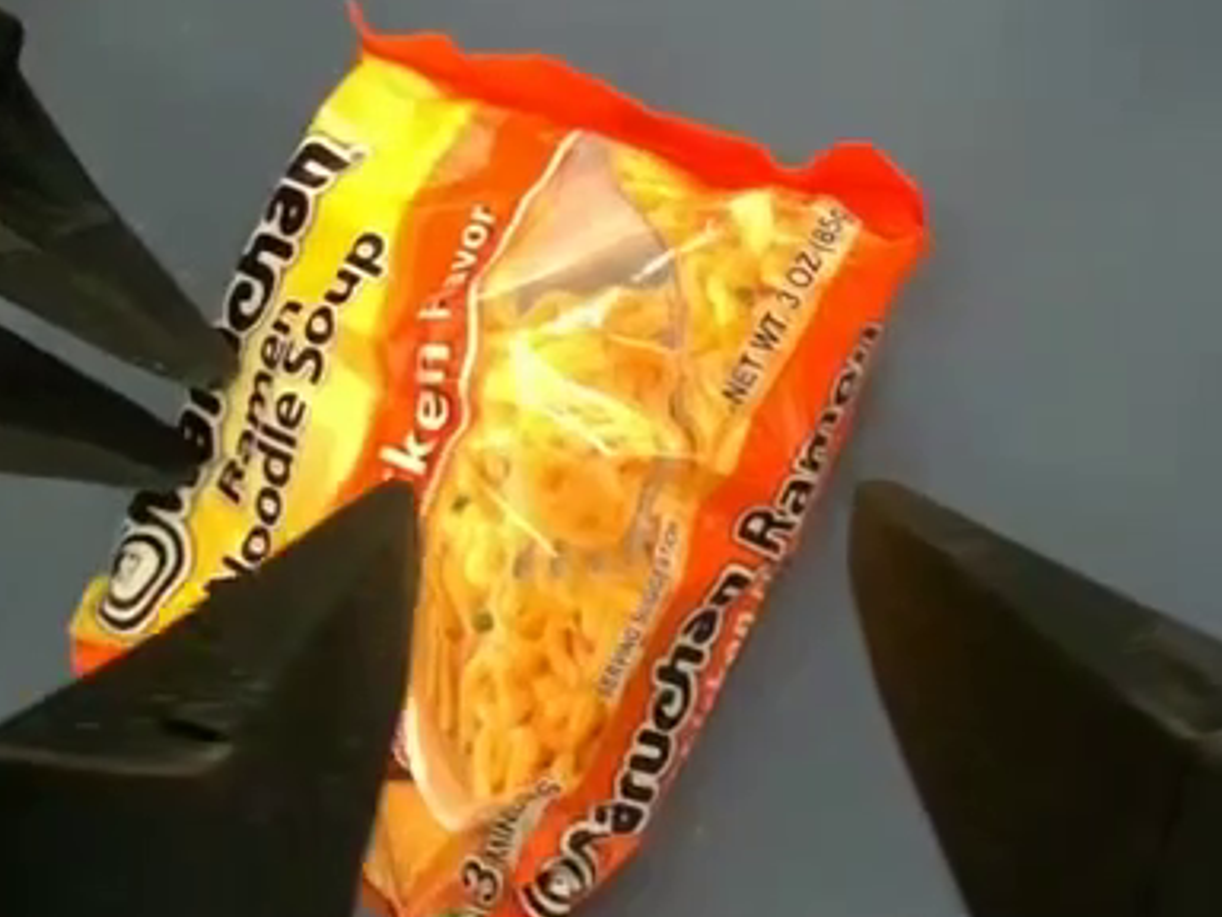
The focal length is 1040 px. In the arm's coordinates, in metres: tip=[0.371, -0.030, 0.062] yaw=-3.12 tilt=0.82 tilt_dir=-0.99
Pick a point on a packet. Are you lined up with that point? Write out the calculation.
Packet: pixel (555, 304)
Where the gripper would land if lowered straight down: (802, 576)
Error right in the image ≈ -0.030 m
Error up in the image ≈ 0.042 m
Image right, in the arm's axes = (cos(yaw), sin(yaw)) = (cos(-3.12), sin(-3.12)) = (-1.000, -0.022)
Image up, in the arm's axes = (-sin(yaw), cos(yaw)) = (0.022, -1.000)
Move = error right × image right + error up × image up = -0.030 × (-1.000, -0.022) + 0.042 × (0.022, -1.000) = (0.031, -0.041) m
New position = tip + move = (0.371, -0.030) + (0.031, -0.041) = (0.402, -0.071) m
Distance to move = √(0.031² + (-0.041)²) = 0.051 m
Lined up (within 0.02 m)? 0.051 ≥ 0.02, so no
